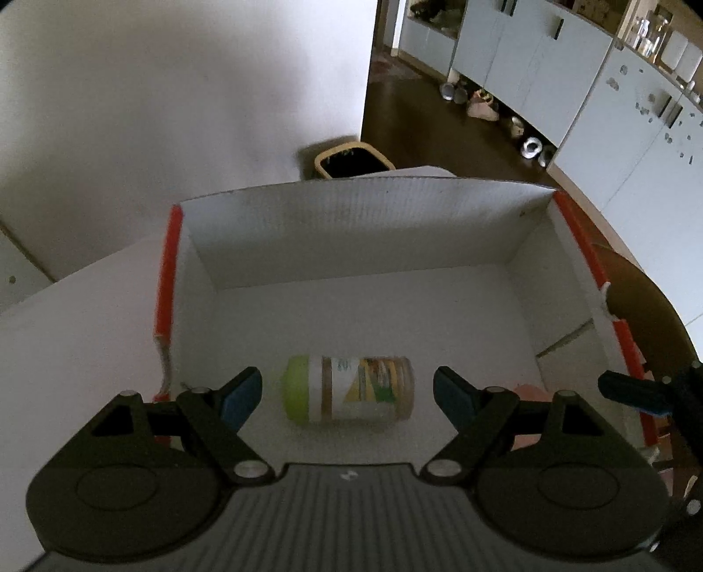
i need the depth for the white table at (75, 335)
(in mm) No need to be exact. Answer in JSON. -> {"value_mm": 233}
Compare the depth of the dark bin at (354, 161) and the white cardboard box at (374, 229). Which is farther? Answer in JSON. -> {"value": "dark bin"}
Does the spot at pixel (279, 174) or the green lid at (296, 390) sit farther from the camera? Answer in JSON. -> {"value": "spot at pixel (279, 174)"}
